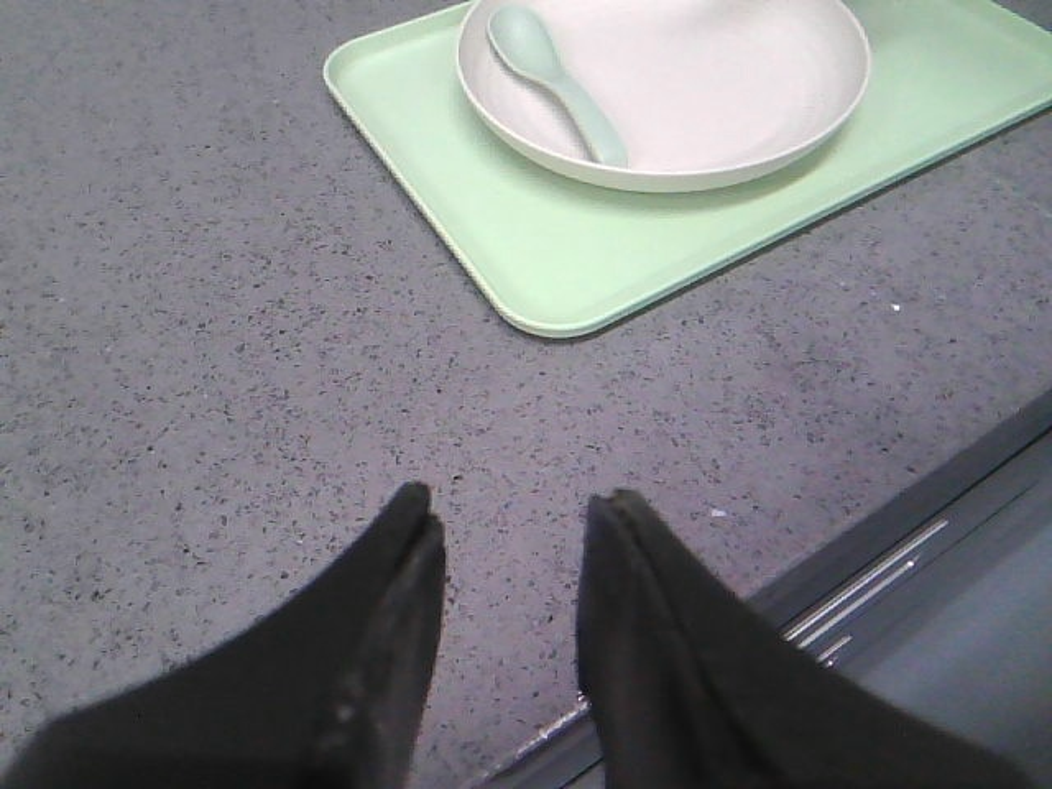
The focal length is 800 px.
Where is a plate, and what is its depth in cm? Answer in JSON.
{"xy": [720, 91], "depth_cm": 45.8}
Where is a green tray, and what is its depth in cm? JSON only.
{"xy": [567, 255], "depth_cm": 38.7}
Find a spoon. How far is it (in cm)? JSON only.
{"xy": [520, 40], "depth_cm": 47.0}
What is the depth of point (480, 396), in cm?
34.3
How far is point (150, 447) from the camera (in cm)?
33.3
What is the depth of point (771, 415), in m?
0.331
